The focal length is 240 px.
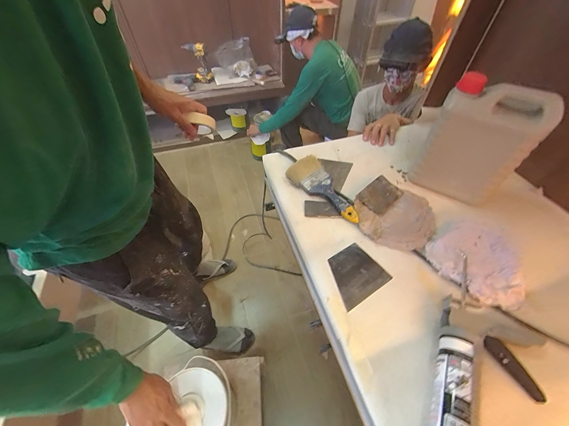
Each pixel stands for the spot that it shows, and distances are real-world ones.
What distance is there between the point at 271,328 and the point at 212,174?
1070 millimetres

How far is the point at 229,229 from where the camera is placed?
1.42 m

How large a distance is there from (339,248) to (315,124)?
1.17m

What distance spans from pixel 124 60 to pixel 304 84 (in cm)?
116.9

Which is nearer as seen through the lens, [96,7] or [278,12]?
[96,7]

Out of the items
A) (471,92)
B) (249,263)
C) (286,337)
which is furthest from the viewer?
(249,263)

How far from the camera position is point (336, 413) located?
2.884 feet

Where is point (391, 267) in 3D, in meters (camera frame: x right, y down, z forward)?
(0.203, 0.103, 0.463)

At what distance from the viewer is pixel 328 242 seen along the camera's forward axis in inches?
20.03

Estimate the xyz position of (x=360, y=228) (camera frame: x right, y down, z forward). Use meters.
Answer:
(0.160, 0.033, 0.512)

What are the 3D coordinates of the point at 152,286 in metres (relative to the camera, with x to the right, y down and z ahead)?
(-0.290, 0.160, 0.537)

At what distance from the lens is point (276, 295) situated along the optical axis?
1.21 metres

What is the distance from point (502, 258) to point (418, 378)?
27.5cm

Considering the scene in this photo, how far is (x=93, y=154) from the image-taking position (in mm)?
269

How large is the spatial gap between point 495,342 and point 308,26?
1.29 metres

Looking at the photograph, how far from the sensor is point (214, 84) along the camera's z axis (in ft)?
5.27

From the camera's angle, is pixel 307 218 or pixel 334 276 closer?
pixel 334 276

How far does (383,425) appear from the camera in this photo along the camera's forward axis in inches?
12.75

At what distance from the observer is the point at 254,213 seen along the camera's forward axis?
1453mm

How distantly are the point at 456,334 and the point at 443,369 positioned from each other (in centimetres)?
5.6

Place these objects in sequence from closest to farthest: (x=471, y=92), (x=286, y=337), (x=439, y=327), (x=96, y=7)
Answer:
(x=96, y=7) → (x=439, y=327) → (x=471, y=92) → (x=286, y=337)

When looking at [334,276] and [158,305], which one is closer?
[334,276]

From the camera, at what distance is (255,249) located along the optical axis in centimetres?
134.2
